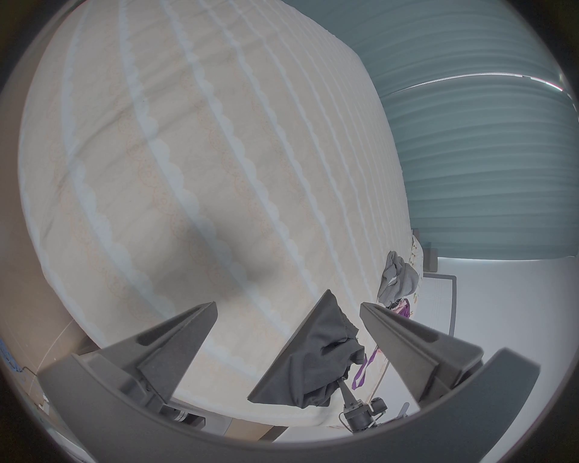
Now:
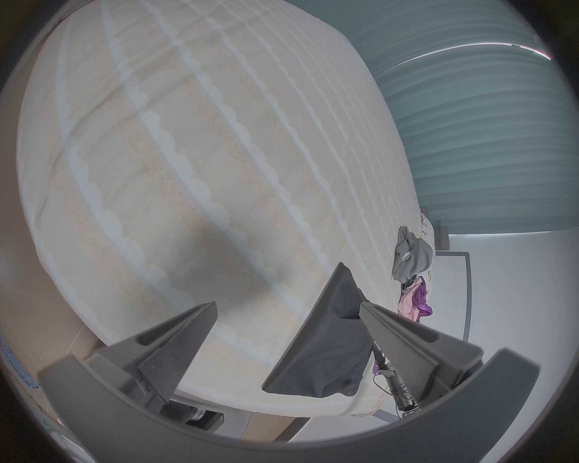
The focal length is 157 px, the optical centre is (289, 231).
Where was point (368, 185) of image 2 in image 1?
[362, 214]
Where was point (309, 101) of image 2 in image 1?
[316, 132]
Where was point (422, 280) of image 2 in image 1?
[406, 303]
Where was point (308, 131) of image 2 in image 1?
[311, 165]
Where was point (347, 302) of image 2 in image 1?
[330, 327]
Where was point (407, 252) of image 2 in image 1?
[394, 277]
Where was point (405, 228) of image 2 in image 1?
[394, 253]
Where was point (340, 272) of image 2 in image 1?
[327, 298]
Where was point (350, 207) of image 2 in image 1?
[343, 237]
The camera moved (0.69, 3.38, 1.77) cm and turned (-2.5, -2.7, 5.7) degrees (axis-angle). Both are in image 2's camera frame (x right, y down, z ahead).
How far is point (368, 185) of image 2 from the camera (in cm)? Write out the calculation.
Match in image 1: (362, 214)
Lens distortion: too large to triangulate
Estimated depth: about 34.5 cm
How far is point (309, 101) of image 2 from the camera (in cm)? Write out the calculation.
Match in image 1: (316, 132)
Lens distortion: too large to triangulate
Estimated depth: about 22.6 cm
